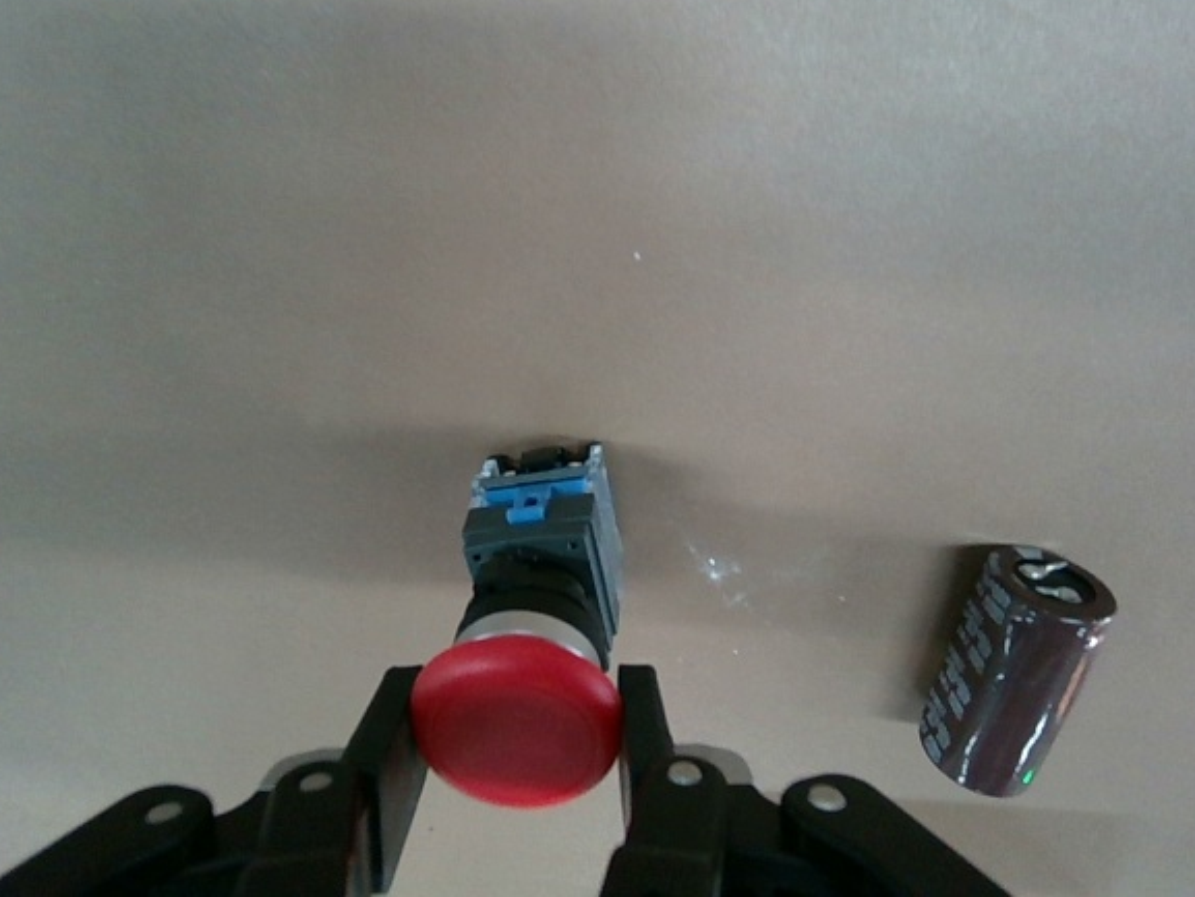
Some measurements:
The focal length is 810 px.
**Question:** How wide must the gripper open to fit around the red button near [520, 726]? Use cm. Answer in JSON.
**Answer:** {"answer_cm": 3.6}

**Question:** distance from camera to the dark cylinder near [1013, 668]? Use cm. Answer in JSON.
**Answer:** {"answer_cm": 19.7}

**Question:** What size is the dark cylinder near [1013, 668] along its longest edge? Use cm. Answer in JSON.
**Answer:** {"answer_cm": 6.6}

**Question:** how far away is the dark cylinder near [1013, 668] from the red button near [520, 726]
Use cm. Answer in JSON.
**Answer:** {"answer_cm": 13.3}

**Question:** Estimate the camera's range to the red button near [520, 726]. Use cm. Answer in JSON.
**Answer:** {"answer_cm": 13.5}

